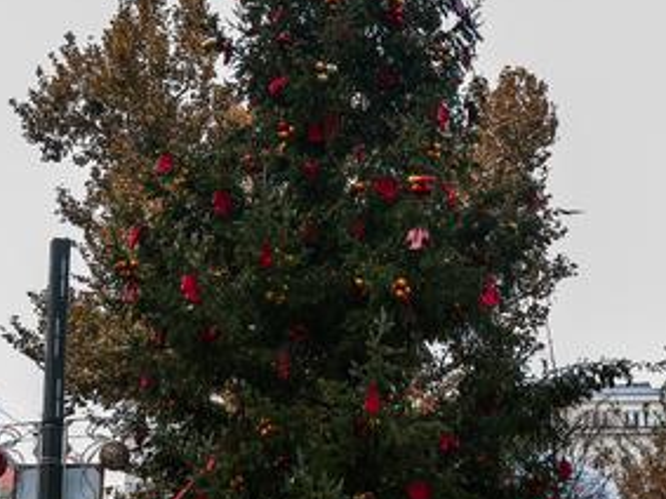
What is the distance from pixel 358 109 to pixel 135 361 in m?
4.53

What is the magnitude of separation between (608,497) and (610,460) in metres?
1.35

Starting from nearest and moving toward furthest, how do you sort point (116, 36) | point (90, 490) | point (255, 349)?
1. point (90, 490)
2. point (255, 349)
3. point (116, 36)

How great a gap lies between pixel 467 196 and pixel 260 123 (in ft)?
8.65

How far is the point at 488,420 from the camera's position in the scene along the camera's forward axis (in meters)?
13.0

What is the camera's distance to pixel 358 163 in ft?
45.6

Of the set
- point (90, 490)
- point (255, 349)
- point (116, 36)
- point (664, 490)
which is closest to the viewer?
point (90, 490)

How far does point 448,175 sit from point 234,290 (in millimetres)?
3150

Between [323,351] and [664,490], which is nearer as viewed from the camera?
[323,351]

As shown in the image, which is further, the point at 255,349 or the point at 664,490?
the point at 664,490

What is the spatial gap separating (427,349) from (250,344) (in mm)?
2177

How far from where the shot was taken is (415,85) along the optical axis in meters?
15.3

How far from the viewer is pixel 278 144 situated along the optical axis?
571 inches

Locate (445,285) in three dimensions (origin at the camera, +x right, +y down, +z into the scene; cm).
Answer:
(120, 39, 1304)

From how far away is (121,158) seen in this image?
77.1ft

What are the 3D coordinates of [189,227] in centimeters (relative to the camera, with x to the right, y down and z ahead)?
(-167, -25, 1433)

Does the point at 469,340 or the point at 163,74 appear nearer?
the point at 469,340

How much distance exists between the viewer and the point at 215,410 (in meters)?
13.3

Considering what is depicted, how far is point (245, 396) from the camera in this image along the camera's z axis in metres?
12.2

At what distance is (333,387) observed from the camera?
38.5ft

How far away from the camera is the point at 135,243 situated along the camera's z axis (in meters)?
13.5

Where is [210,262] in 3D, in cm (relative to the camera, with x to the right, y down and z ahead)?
(-136, 15, 1366)

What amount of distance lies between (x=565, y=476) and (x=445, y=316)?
2142 mm
